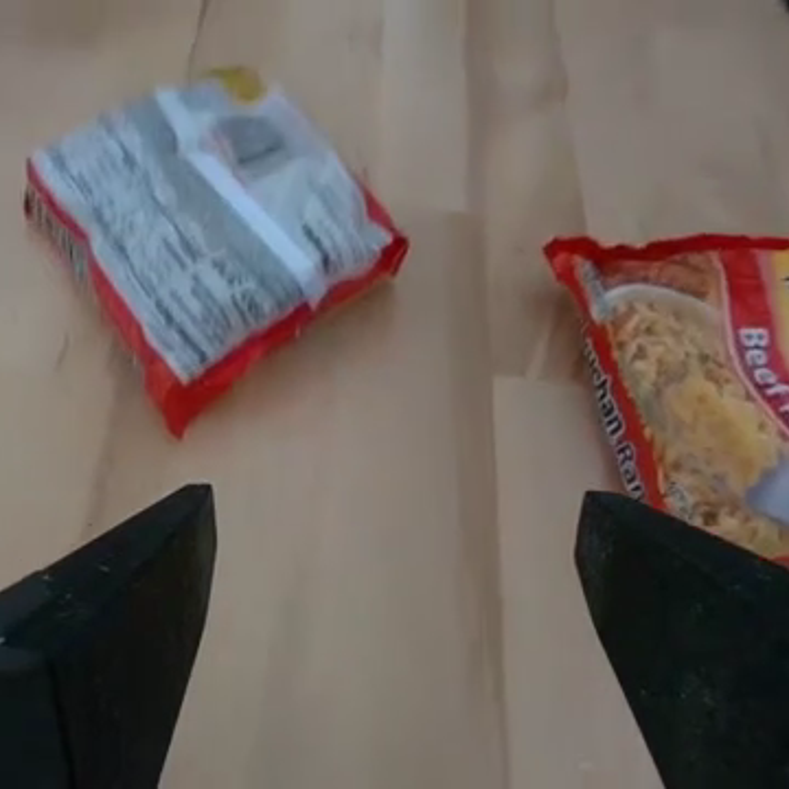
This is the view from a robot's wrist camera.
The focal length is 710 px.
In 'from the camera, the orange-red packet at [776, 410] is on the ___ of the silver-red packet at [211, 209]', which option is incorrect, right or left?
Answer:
left
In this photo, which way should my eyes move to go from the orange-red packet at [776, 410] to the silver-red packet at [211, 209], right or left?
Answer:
left
